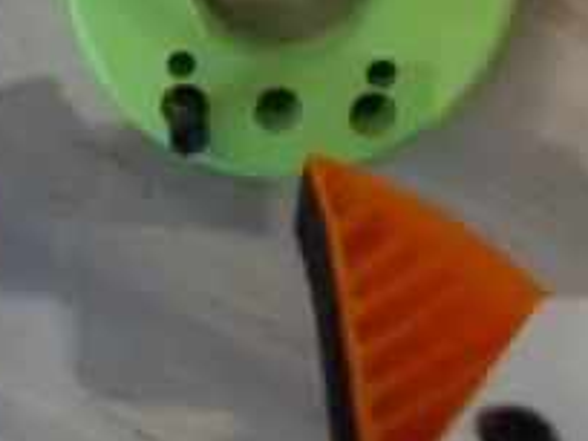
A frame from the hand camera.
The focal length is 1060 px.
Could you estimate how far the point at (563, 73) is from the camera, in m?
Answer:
I'd say 0.238 meters.
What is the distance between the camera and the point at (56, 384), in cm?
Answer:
Close to 26.7 centimeters.
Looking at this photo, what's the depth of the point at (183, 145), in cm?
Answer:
It's about 21.3 centimeters away.
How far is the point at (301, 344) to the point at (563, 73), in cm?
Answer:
Roughly 8.6 centimeters in a straight line.
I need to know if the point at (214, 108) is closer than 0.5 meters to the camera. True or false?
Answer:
True.
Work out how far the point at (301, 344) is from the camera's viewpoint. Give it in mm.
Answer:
The depth is 262 millimeters.
